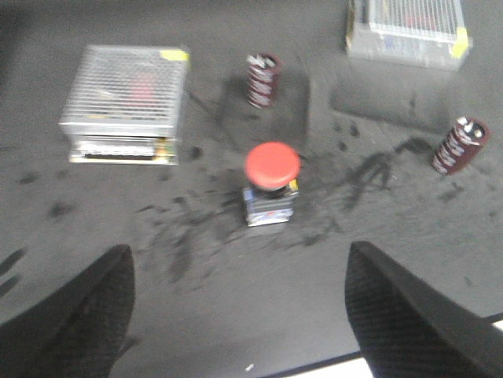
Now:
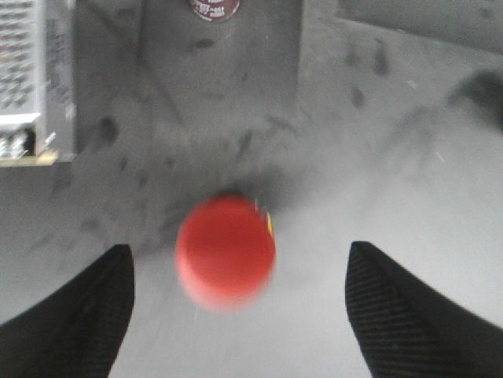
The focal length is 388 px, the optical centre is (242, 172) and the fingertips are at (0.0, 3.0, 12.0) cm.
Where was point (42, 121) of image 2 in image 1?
[172, 131]
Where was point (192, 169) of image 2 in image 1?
[244, 175]
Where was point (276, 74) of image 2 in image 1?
[294, 133]
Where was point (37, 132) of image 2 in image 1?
[168, 137]
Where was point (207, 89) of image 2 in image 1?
[255, 137]
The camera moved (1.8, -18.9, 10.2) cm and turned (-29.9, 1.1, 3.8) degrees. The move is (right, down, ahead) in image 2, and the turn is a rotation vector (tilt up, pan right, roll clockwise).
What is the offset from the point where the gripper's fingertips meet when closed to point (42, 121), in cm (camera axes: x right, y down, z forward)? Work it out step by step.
Match in image 1: (172, 131)
Lens distortion: small
Corrected for the turn = (172, 131) rotated by (29.9, -1.1, -3.8) degrees = (136, -103)
Parallax in y = -103 - 121 = -224 px
Pixels from centre = -103 - 172 = -275 px
Depth = (focal length · move down - pixels from centre · move ahead) / parallax = (388 · (-18.9) - (-275) · 10.2) / (-224) = (-7333.2 - (-2805)) / (-224) = -4528.2 / (-224) = 20.2 cm
Right of the camera = (x - centre x) · depth / focal length = (42 - 242) · 20.2 / 388 = -10.4 cm
Down from the camera = (y - centre y) · depth / focal length = (121 - 172) · 20.2 / 388 = -2.7 cm
Offset = (right, down, depth) - fingertips = (-10.4, -2.7, 20.2) - (0.0, 3.0, 12.0) = (-10.4, -5.7, 8.2) cm
Would the fingertips close on that exact spot? no
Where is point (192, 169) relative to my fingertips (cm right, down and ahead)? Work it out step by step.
Match in image 1: (244, 175)
Lens distortion: small
Corrected for the turn = (244, 175) rotated by (29.9, -1.1, -3.8) degrees = (229, -47)
Parallax in y = -47 - 169 = -216 px
Pixels from centre = -47 - 172 = -219 px
Depth = (focal length · move down - pixels from centre · move ahead) / parallax = (388 · (-18.9) - (-219) · 10.2) / (-216) = (-7333.2 - (-2233.8)) / (-216) = -5099.4 / (-216) = 23.6 cm
Right of the camera = (x - centre x) · depth / focal length = (192 - 242) · 23.6 / 388 = -3.0 cm
Down from the camera = (y - centre y) · depth / focal length = (169 - 172) · 23.6 / 388 = -0.2 cm
Offset = (right, down, depth) - fingertips = (-3.0, -0.2, 23.6) - (0.0, 3.0, 12.0) = (-3.0, -3.2, 11.6) cm
Would the fingertips close on that exact spot? no
